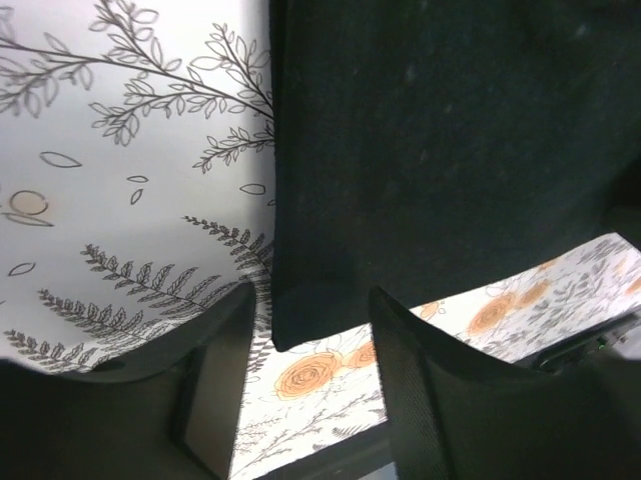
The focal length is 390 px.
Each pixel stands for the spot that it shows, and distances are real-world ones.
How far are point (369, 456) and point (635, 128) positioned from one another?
328 millimetres

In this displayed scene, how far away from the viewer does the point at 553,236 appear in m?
0.204

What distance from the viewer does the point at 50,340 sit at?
0.407 feet

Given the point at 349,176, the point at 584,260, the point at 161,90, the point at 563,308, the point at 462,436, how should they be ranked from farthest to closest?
the point at 563,308, the point at 584,260, the point at 349,176, the point at 161,90, the point at 462,436

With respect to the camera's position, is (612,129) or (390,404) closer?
(390,404)

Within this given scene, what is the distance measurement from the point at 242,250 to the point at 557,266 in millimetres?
246

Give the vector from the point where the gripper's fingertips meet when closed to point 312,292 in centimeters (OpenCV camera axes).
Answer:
(0.1, 0.1, 0.5)

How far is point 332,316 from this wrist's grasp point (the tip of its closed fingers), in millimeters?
24

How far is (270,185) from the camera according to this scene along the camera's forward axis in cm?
12.5

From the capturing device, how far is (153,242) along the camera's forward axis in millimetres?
118

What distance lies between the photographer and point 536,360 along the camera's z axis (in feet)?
1.408

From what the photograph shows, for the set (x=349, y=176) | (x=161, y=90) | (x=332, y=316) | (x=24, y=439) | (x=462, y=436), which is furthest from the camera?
(x=332, y=316)

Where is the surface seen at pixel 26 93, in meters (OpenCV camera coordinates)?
(-0.060, -0.032, 0.082)

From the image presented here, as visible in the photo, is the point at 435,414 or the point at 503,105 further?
the point at 503,105

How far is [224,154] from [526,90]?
0.105 m

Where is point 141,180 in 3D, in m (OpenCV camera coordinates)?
(-0.046, -0.017, 0.105)

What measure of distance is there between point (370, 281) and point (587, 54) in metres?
0.112

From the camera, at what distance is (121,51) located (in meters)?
0.085

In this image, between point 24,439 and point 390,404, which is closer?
point 24,439

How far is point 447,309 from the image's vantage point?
24.0 cm

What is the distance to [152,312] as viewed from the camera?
13.6 cm

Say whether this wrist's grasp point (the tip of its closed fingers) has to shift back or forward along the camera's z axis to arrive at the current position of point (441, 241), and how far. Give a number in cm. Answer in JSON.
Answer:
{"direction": "forward", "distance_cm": 2.0}

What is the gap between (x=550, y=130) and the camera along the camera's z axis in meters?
0.153

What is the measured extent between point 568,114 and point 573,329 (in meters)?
0.350

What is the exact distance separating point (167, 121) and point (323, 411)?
0.214 m

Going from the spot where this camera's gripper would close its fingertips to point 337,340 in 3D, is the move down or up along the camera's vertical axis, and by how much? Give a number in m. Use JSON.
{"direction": "down", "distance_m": 0.032}

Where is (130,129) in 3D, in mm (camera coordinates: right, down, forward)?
(-45, -28, 96)
